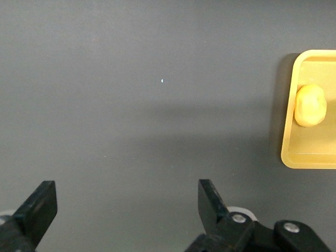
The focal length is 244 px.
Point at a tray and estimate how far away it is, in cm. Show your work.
Position in the image: (289, 139)
Opposite edges: (311, 49), (311, 168)
Apparent size = 168 - 49 = 119 px
Real size ≈ 26.9 cm
Distance from the camera = focal length · real size / apparent size = 244 · 26.9 / 119 = 55.2 cm
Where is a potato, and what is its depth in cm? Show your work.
Position in the image: (309, 105)
Opposite edges: (310, 84), (310, 126)
Apparent size = 126 - 84 = 42 px
Real size ≈ 8.8 cm
Distance from the camera = focal length · real size / apparent size = 244 · 8.8 / 42 = 51.1 cm
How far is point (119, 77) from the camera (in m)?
0.530
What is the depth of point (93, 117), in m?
0.548
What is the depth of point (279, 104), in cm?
54.3
